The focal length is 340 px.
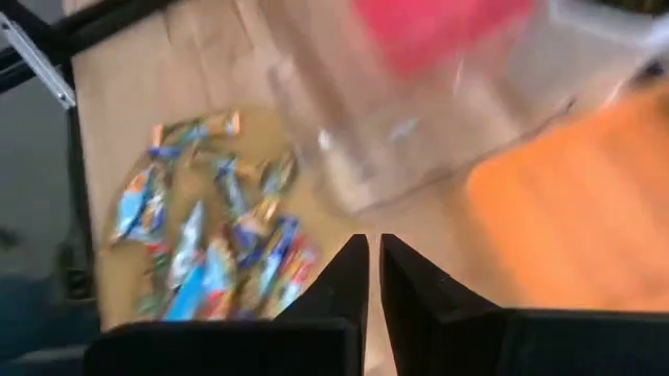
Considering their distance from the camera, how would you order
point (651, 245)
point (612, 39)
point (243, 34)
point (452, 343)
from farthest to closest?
point (243, 34) > point (651, 245) > point (612, 39) > point (452, 343)

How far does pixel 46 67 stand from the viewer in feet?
1.783

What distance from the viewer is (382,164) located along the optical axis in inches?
16.69

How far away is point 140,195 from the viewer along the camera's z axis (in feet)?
1.487

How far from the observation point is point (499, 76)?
425 millimetres

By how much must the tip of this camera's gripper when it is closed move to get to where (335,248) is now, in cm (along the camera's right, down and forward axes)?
(-1.4, 5.1, 29.5)

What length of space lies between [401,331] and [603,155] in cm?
41.0

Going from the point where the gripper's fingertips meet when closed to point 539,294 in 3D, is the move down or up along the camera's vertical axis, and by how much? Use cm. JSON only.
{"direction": "down", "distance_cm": 8.9}

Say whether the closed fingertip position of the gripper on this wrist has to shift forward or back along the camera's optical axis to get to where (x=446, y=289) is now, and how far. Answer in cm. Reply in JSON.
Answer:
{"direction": "back", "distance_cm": 4.2}

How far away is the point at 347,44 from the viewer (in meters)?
0.488

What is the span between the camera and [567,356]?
0.115 ft

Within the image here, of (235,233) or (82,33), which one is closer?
(235,233)

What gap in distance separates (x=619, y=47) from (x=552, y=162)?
0.433 feet

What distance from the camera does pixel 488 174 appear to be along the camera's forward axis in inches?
15.46

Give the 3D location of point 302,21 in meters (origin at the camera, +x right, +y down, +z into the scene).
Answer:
(-0.055, -0.259, 0.518)

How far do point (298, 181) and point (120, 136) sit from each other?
0.313 m

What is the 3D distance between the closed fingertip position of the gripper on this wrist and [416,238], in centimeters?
29.3

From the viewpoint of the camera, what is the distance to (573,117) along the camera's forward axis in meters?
0.383

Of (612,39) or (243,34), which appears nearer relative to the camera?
(612,39)

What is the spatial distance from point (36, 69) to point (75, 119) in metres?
0.092

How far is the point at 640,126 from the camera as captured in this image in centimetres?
36.7

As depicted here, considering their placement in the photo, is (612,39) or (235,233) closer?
(612,39)

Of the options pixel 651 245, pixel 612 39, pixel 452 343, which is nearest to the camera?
pixel 452 343

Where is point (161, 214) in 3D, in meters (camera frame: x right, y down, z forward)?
(-0.241, 0.034, 0.459)

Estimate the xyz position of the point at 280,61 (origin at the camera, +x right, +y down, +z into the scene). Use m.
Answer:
(-0.086, -0.192, 0.504)

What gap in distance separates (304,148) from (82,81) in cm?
44.6

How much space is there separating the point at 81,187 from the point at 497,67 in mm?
620
